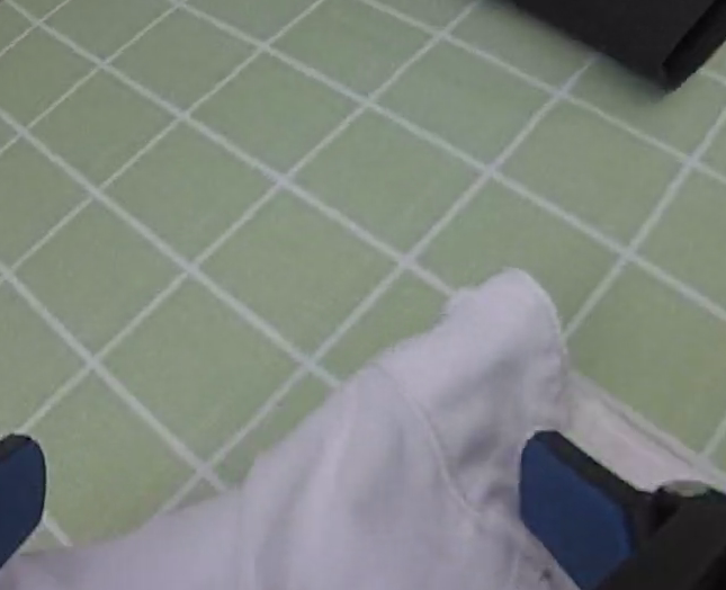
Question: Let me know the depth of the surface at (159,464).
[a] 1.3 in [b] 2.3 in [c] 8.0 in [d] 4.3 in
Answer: c

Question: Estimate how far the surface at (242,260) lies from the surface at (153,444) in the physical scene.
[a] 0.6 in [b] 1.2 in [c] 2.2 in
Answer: c

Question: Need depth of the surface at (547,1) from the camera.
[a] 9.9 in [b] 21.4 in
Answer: a

